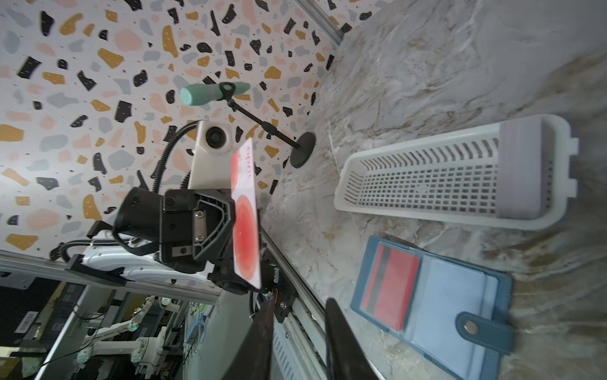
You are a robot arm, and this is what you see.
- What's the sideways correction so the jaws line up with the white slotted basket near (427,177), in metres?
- 0.190 metres to the right.
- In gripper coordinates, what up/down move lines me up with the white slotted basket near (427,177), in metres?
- Move the gripper 0.039 metres down.
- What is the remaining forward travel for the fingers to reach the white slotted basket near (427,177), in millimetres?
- 220 millimetres along the approach axis.
